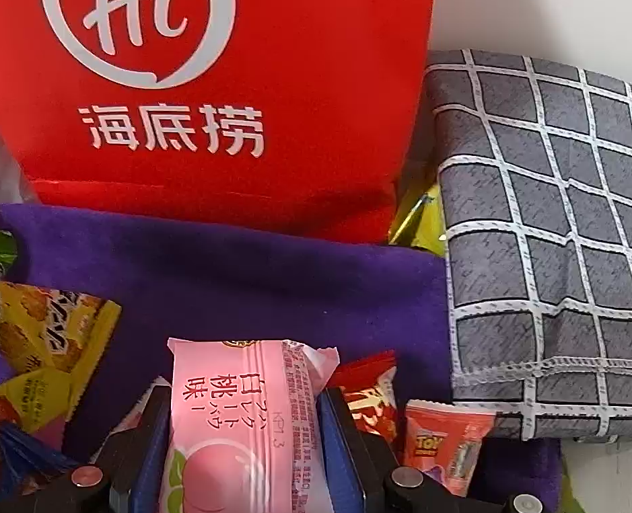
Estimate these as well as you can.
| pixel (x=215, y=278) observed depth | 218 millimetres. |
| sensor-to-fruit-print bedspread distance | Not in frame. |
| camera depth of the pink peach packet | 91 millimetres. |
